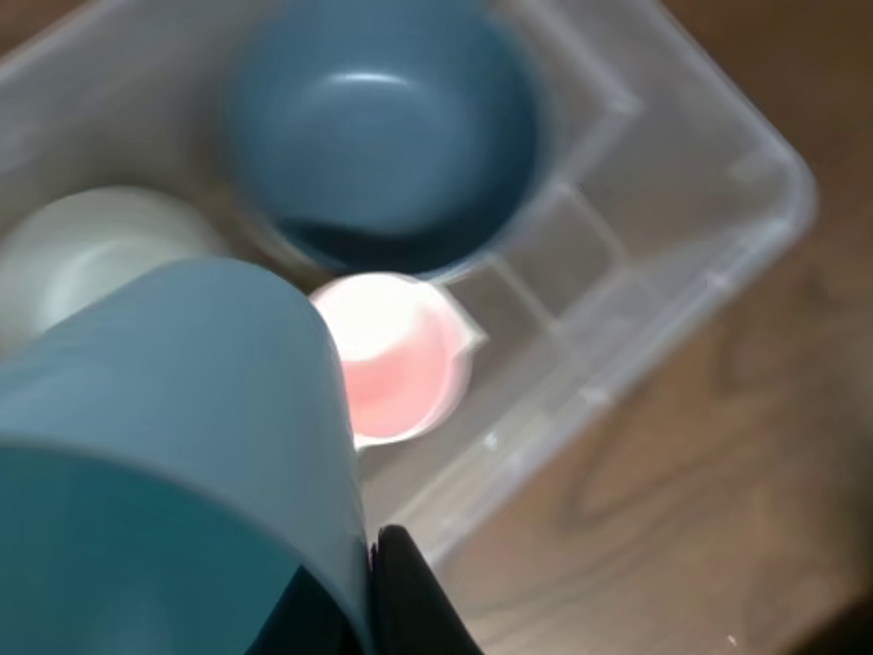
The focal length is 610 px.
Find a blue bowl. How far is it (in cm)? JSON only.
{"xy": [386, 119], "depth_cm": 37.8}
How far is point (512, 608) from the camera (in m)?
0.374
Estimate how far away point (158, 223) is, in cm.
34.7
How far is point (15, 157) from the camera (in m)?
0.387
